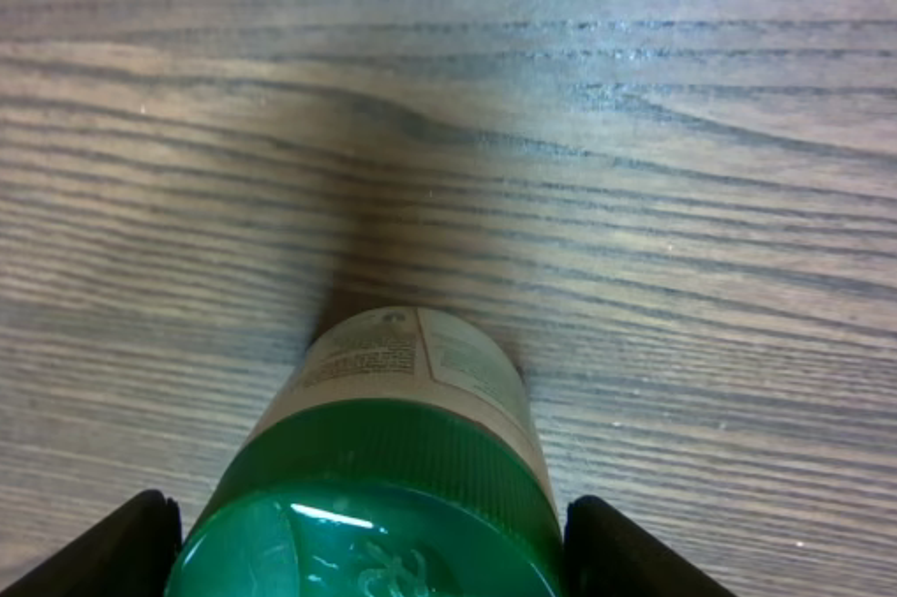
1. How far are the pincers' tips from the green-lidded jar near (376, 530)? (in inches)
approximately 0.8 in
